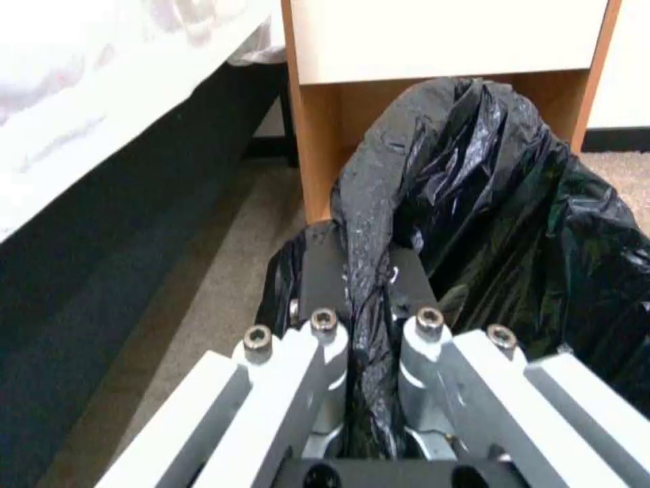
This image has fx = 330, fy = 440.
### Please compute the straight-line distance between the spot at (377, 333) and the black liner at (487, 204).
100 mm

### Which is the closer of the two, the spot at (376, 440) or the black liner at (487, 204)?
the spot at (376, 440)

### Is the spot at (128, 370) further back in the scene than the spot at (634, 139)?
nope

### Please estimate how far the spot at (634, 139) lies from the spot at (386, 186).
966 mm

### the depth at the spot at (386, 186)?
124 mm

